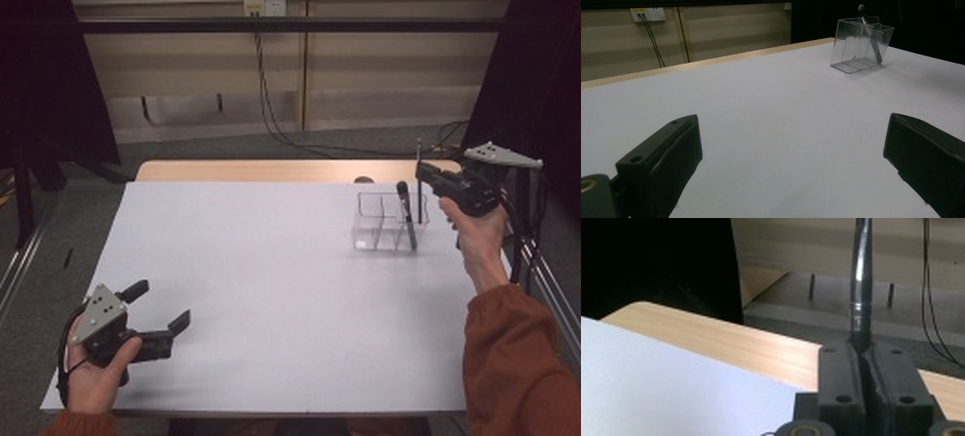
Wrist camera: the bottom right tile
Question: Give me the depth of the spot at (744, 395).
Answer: 40.7cm

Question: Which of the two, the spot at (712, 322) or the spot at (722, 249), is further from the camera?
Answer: The spot at (722, 249)

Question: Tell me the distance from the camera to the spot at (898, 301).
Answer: 180.8cm

